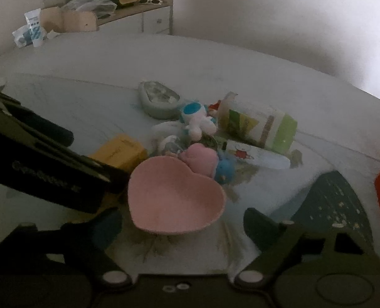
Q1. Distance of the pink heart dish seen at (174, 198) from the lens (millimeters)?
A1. approx. 154 mm

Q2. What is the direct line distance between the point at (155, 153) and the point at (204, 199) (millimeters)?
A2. approx. 77 mm

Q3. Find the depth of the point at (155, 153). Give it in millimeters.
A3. approx. 211 mm

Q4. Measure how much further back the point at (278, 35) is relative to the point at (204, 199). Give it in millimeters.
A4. approx. 725 mm

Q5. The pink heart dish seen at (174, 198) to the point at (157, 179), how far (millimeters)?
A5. approx. 19 mm

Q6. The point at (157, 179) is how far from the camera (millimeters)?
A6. approx. 161 mm

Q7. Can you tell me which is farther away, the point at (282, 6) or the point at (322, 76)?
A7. the point at (282, 6)

